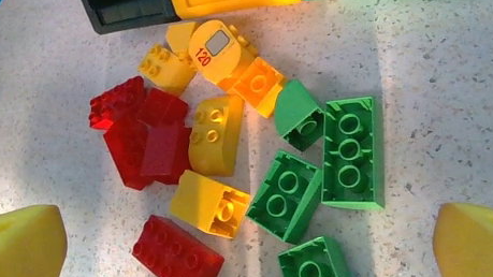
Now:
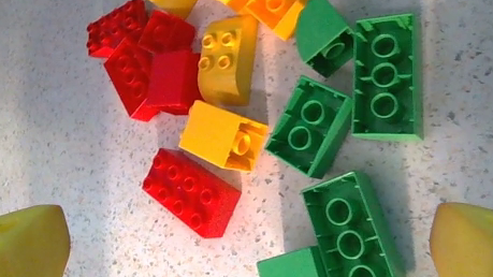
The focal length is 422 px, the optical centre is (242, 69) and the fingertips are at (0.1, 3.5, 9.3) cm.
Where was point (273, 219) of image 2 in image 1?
out of view
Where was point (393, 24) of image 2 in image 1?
[357, 105]
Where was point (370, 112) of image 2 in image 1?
[337, 182]
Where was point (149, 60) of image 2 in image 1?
[145, 133]
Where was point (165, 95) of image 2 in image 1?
[158, 165]
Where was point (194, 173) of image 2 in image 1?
[181, 238]
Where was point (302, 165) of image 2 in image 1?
[278, 231]
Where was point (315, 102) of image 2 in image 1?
[290, 173]
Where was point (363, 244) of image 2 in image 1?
out of view
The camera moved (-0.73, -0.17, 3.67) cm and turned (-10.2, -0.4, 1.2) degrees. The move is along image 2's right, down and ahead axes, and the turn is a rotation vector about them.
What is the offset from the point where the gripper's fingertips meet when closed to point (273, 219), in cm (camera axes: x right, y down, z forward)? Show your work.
In image 1: out of view, so can't triangulate
Depth by eye: about 24.9 cm
Right of the camera = (x - centre x) * depth / focal length = (273 - 242) * 24.9 / 422 = 1.8 cm
Down from the camera = (y - centre y) * depth / focal length = (219 - 69) * 24.9 / 422 = 8.9 cm
Offset = (right, down, depth) - fingertips = (1.8, 8.9, 24.9) - (0.1, 3.5, 9.3) = (1.7, 5.4, 15.6) cm
Is that point where the fingertips would close? no
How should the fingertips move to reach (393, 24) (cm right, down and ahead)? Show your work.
In image 1: (357, 105)
Lens distortion: small
Without the rotation = (357, 105) rotated by (10.2, 0.4, -1.2) degrees = (360, 27)
Parallax in x = 360 - 393 = -33 px
Pixels from centre = 360 - 242 = 118 px
Depth = (focal length * move right - pixels from centre * move ahead) / parallax = (422 * (-0.73) - 118 * 3.67) / (-33) = (-308.06 - 433.06) / (-33) = -741.12 / (-33) = 22.5 cm
Right of the camera = (x - centre x) * depth / focal length = (393 - 242) * 22.5 / 422 = 8.1 cm
Down from the camera = (y - centre y) * depth / focal length = (24 - 69) * 22.5 / 422 = -2.4 cm
Offset = (right, down, depth) - fingertips = (8.1, -2.4, 22.5) - (0.1, 3.5, 9.3) = (8.0, -5.9, 13.2) cm
Is that point where the fingertips would close? no
